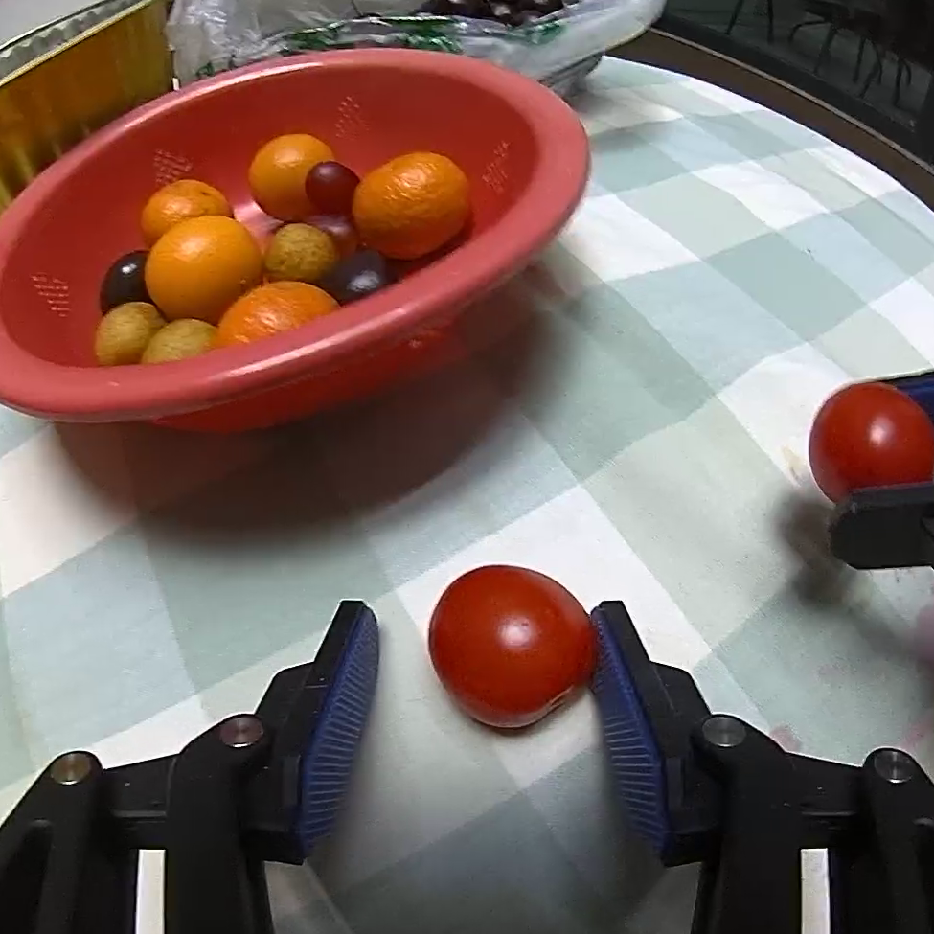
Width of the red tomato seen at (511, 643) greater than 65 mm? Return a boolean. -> False
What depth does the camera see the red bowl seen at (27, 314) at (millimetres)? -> 132 mm or so.
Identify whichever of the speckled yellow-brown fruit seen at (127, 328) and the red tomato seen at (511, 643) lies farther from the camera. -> Probably the speckled yellow-brown fruit.
